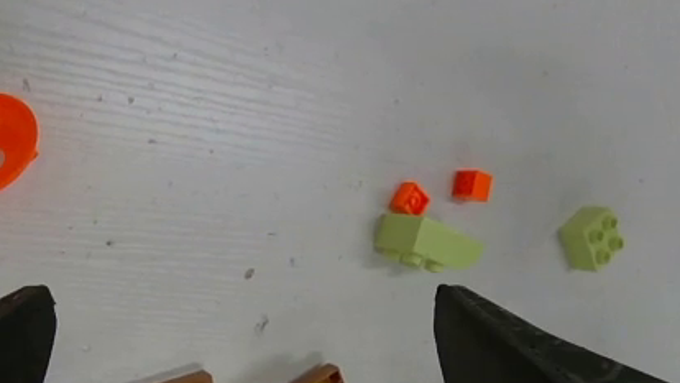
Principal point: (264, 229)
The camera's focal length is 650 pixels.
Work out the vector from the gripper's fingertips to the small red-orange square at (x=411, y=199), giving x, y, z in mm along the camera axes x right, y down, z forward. (86, -32, 201)
